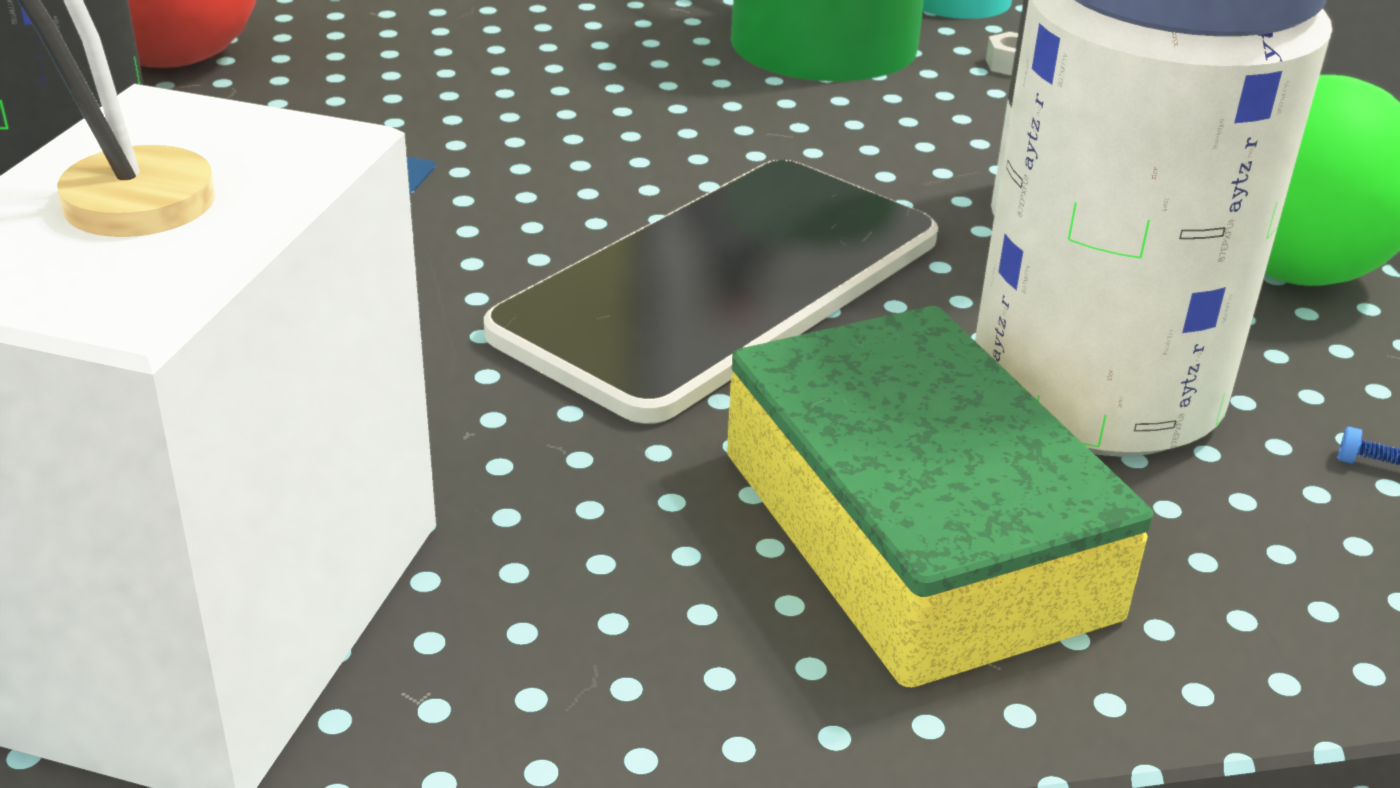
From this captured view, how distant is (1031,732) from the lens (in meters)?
0.347

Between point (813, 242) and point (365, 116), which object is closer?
point (813, 242)

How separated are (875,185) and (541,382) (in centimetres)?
16.6

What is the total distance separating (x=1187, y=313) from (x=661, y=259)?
0.166 m

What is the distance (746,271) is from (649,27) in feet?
0.708

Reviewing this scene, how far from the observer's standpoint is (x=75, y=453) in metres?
0.274

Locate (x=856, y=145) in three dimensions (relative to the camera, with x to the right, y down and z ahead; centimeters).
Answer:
(5.7, -9.1, 58.1)

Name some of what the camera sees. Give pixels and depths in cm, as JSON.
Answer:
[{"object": "sponge", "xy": [933, 492], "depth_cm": 36.0}]

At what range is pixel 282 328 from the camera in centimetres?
29.8

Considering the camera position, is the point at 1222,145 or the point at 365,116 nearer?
the point at 1222,145

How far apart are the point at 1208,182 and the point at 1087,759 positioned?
13.9 centimetres

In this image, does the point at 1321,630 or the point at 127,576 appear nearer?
the point at 127,576

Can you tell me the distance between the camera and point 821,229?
20.14 inches

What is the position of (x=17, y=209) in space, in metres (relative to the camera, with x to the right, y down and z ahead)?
(-0.128, -0.035, 0.297)

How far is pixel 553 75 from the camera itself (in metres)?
0.623

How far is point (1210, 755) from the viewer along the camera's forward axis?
34.3 centimetres

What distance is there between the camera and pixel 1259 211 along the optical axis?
388 mm

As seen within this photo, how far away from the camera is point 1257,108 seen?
36.7 centimetres
